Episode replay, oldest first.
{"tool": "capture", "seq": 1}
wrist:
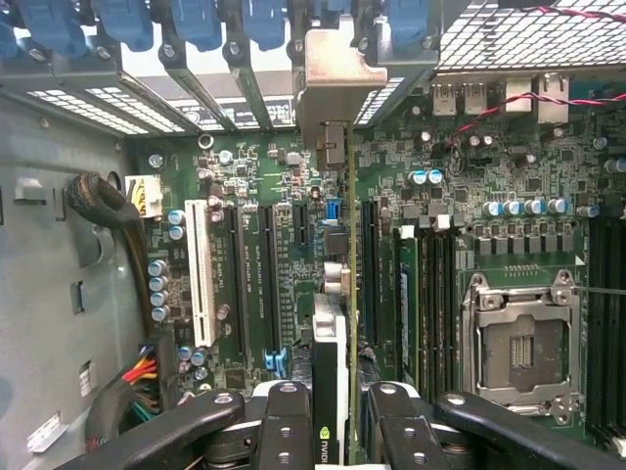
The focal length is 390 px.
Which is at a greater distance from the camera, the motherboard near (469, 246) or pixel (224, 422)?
The motherboard near (469, 246) is the farther one.

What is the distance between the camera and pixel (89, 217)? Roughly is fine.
Roughly 169 mm from the viewpoint.

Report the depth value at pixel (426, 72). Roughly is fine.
It's 136 mm away.

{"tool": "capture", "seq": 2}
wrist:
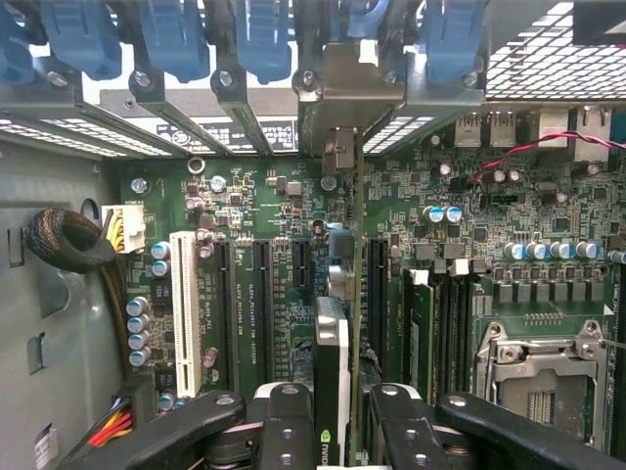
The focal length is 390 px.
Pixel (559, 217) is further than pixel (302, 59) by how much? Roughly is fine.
By about 116 mm.

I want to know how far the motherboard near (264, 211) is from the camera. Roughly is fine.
206 mm or so.

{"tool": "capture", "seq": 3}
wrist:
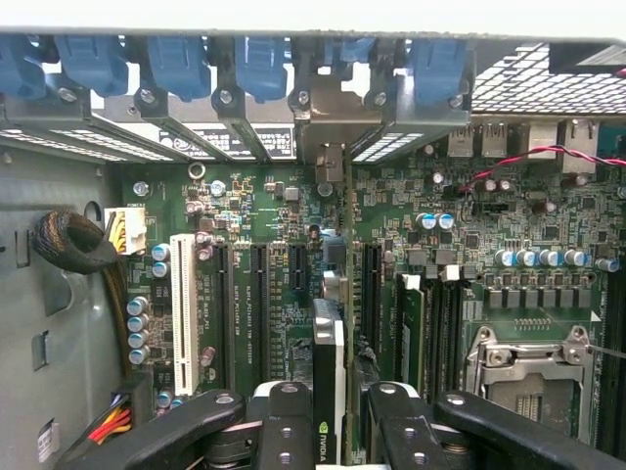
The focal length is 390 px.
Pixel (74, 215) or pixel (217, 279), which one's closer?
Should be pixel (74, 215).

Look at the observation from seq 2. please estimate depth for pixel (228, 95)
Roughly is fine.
Its depth is about 97 mm.

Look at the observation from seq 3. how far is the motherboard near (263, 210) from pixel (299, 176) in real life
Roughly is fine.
The distance is about 27 mm.

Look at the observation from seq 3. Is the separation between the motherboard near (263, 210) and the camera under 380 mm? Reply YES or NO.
YES

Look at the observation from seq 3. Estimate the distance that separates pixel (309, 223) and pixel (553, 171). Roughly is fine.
It's about 129 mm.

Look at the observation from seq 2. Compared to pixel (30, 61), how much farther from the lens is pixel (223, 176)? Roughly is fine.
About 115 mm further away.

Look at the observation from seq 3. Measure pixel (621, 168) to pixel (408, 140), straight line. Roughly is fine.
Estimated: 166 mm.

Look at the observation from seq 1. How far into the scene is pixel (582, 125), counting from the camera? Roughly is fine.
I'd estimate 234 mm.

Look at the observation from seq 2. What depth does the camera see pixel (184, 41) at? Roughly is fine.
Around 81 mm.

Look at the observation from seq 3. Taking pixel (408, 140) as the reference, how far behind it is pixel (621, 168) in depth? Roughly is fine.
I'd say 85 mm.

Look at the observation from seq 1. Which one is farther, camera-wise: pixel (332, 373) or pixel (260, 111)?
Pixel (260, 111) is the more distant one.

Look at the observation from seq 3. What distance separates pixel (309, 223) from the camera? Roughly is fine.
About 213 mm from the camera.

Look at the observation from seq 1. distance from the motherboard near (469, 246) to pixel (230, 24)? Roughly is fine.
My estimate is 186 mm.

